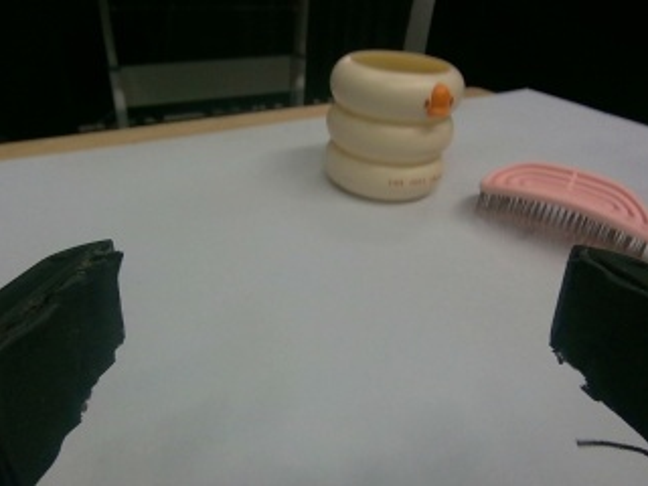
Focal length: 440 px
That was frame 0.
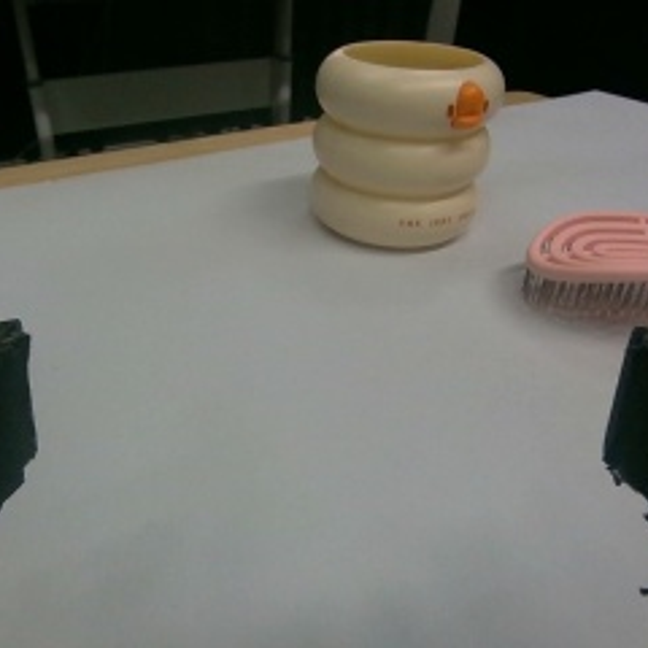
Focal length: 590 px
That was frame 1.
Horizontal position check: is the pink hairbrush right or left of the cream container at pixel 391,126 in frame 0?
Right
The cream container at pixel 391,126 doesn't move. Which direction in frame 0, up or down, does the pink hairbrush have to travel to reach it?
Up
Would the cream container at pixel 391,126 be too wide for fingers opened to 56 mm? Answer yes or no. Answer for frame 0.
Yes
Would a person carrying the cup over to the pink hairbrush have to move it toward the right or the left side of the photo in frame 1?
Right
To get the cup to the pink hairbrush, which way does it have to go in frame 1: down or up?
Down
